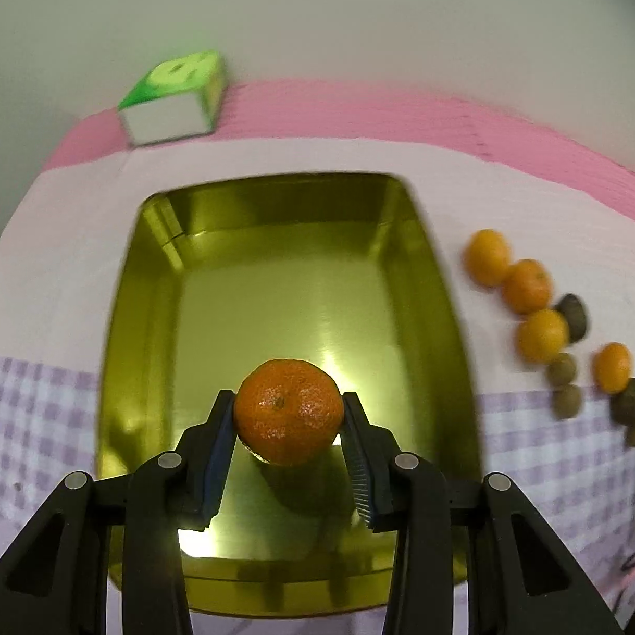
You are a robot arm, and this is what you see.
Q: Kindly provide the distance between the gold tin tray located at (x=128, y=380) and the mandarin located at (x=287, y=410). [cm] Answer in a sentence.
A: Between the gold tin tray located at (x=128, y=380) and the mandarin located at (x=287, y=410), the distance is 9.5 centimetres.
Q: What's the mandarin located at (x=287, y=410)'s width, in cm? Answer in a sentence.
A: A gripper closing on the mandarin located at (x=287, y=410) needs an opening of about 3.6 centimetres.
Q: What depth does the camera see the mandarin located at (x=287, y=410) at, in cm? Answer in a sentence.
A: Measured from the camera, the mandarin located at (x=287, y=410) is 9.7 centimetres away.
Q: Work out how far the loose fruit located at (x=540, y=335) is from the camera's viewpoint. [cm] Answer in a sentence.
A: The range from the camera to the loose fruit located at (x=540, y=335) is 15.2 centimetres.
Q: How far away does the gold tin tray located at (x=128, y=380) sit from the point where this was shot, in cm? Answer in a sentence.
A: The distance between the lens and the gold tin tray located at (x=128, y=380) is 14.7 centimetres.
